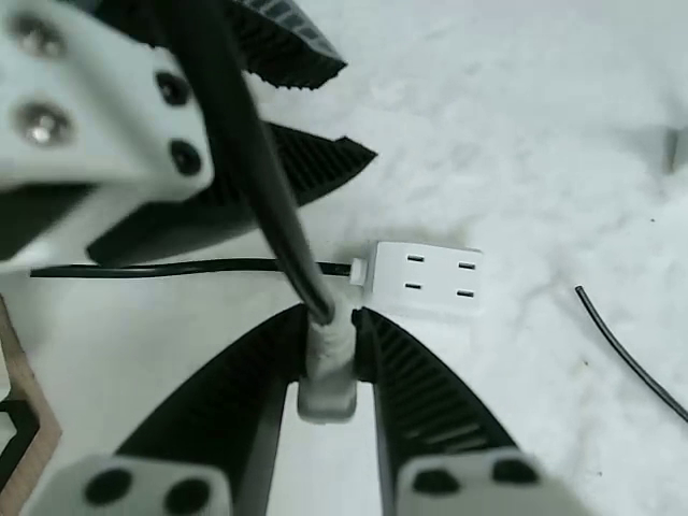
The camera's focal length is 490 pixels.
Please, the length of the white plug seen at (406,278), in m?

0.054 m

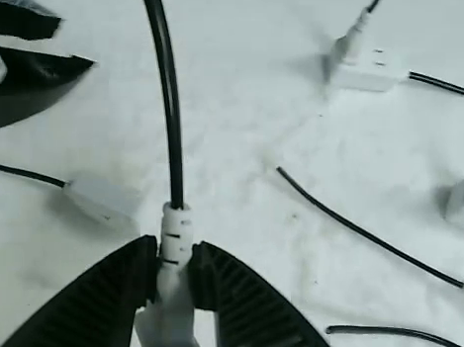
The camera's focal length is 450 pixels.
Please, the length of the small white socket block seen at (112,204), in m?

0.044 m

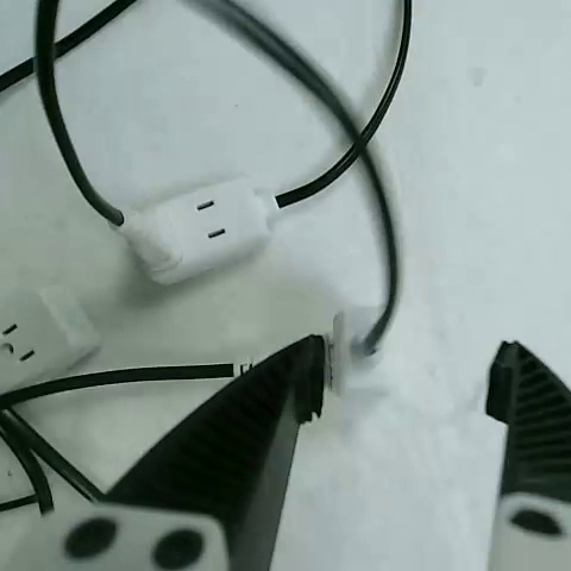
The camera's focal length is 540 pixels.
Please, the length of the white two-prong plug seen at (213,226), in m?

0.058 m

